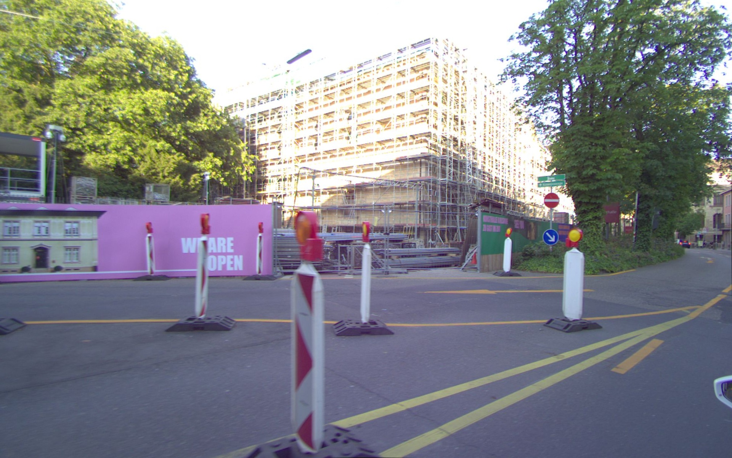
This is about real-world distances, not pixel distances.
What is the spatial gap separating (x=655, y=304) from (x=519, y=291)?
265 centimetres

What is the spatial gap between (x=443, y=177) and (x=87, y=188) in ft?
85.4

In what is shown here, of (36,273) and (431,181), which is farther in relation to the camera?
(431,181)

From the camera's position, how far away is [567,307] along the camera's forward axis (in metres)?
6.06

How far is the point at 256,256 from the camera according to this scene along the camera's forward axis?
1010 cm

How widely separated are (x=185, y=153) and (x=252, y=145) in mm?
11936

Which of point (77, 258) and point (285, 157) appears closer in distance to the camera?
point (77, 258)

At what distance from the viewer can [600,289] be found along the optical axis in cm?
943

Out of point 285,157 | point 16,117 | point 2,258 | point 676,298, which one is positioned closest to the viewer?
point 676,298

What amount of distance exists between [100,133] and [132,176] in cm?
367

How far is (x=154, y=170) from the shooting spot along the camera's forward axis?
31642 millimetres

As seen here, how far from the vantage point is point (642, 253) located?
19421 mm

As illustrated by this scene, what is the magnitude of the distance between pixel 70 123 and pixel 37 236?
2278 centimetres

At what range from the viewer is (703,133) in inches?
992

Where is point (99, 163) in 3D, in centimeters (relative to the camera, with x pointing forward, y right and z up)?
(2787, -2002, 489)

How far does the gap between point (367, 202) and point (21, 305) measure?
32.3 m

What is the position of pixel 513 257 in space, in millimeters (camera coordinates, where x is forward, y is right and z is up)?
(15254, 5883, -984)

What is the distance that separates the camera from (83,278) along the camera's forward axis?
9.90 meters

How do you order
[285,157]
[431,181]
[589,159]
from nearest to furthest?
[589,159] → [431,181] → [285,157]

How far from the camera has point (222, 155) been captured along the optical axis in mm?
40991

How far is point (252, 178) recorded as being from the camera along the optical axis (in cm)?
5151

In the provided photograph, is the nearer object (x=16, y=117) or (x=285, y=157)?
(x=16, y=117)

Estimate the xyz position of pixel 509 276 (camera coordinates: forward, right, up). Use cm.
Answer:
(1145, 429, -131)
